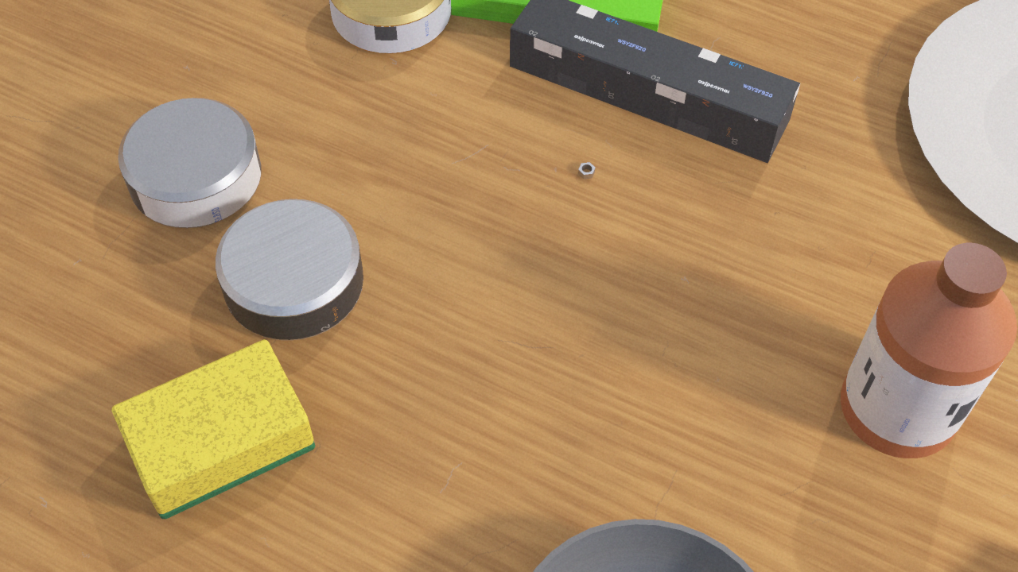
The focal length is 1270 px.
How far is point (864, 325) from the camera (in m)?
0.764
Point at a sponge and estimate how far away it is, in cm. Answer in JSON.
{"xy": [214, 428], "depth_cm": 68.3}
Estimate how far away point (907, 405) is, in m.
0.671
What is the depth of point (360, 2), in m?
0.865
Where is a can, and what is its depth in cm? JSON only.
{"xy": [289, 269], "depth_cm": 74.2}
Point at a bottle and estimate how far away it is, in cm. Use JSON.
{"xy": [930, 352], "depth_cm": 63.4}
